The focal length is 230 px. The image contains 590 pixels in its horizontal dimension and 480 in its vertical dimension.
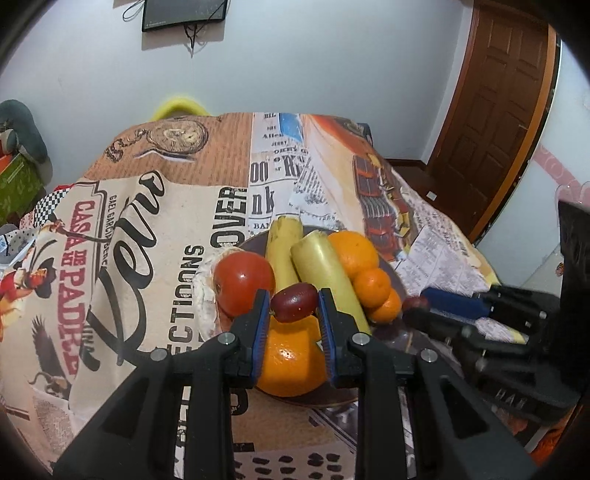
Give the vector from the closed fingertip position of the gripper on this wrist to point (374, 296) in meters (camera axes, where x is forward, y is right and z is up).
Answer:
(0.046, 0.065, -0.014)

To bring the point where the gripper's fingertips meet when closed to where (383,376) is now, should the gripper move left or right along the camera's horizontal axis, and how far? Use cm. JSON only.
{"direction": "right", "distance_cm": 2.8}

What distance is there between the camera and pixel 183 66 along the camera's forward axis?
0.771 meters

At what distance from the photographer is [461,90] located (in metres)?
1.241

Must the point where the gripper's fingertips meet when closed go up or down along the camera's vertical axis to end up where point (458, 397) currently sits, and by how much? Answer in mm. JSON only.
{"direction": "down", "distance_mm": 16}

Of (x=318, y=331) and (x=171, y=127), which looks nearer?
(x=318, y=331)

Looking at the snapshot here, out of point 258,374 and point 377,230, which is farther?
point 377,230

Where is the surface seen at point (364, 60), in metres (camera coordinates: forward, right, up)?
(1.063, 0.435, 1.117)

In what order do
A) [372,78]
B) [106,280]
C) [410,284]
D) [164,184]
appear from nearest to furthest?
[106,280], [410,284], [164,184], [372,78]

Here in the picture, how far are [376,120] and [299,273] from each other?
1670mm

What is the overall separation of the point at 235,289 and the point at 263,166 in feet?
0.909

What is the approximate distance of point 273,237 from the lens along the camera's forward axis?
219mm

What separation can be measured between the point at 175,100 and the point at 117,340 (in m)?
1.165

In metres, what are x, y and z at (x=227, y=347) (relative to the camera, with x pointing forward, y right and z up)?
(0.073, -0.025, -0.040)

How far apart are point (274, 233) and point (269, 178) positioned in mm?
161

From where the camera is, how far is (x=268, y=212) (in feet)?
1.001

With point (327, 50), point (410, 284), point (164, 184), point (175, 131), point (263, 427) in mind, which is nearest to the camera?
point (263, 427)

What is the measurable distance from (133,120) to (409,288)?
132.3cm

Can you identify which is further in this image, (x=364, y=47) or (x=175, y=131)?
(x=364, y=47)

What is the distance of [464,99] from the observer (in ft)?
4.143

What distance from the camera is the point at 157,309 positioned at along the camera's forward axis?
18.0 centimetres

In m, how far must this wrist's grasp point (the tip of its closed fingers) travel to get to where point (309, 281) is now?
0.048

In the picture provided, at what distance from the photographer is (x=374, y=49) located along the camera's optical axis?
1011 millimetres

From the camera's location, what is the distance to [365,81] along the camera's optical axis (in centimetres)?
118.4

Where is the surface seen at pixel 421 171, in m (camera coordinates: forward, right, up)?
(1.958, 1.260, 0.668)

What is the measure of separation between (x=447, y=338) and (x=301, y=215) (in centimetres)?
23.7

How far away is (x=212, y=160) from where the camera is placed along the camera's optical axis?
365 mm
